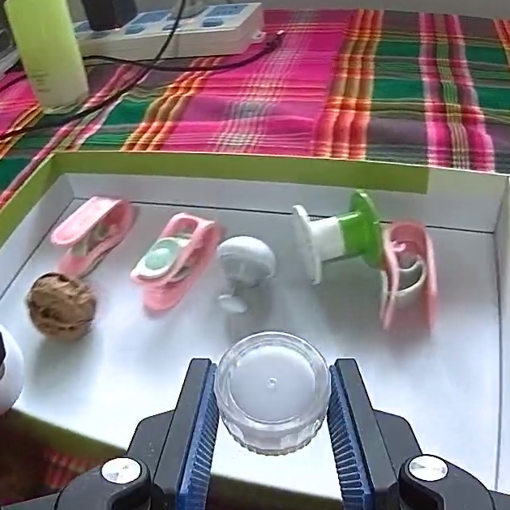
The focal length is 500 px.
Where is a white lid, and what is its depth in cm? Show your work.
Pixel: (271, 395)
Edge pixels: (261, 454), (282, 332)
Size in pixels = sqrt((282 - 261)^2 + (454 - 332)^2) = 124 px
True size: about 3.0 cm
Depth = focal length * true size / size in pixels = 500 * 3.0 / 124 = 12.1 cm
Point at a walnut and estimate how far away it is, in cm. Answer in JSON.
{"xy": [60, 307], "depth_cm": 19.7}
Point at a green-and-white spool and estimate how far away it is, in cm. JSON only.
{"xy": [340, 229], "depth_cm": 20.3}
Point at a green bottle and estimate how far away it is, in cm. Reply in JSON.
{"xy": [44, 30], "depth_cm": 33.8}
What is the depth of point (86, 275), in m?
0.24
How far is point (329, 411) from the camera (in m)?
0.11
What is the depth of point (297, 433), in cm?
10.9
